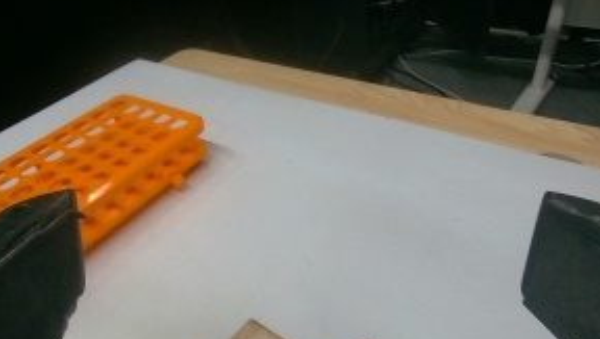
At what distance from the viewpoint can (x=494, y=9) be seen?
5.251 feet

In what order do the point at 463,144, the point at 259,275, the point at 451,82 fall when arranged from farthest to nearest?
the point at 451,82
the point at 463,144
the point at 259,275

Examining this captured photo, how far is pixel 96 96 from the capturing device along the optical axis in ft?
1.89

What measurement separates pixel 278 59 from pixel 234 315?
1575 millimetres

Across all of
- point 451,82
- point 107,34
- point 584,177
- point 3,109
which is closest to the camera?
point 584,177

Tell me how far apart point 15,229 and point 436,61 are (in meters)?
2.10

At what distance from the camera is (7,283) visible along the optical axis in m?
0.06

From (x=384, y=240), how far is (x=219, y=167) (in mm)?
172

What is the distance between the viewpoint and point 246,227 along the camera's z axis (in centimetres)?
35.8

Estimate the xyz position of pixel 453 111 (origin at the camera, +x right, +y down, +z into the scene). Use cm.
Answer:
(16.4, -6.3, 51.0)

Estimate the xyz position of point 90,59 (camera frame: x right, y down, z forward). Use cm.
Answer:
(-60.0, -31.7, 125.2)

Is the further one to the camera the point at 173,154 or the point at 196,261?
the point at 173,154

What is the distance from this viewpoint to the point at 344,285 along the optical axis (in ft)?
1.00

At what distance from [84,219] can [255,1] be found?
58.32 inches

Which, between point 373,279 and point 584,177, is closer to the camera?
point 373,279

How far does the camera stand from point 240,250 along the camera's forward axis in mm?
338

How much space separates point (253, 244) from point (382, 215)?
103 mm

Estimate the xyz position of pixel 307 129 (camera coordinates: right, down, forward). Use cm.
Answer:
(0.6, -4.0, 46.7)

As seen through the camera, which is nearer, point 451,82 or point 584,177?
point 584,177

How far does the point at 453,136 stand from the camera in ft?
1.44

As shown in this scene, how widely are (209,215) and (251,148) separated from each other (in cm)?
9.9

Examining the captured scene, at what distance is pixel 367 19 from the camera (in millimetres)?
1692

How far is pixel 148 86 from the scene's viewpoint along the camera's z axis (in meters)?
0.58
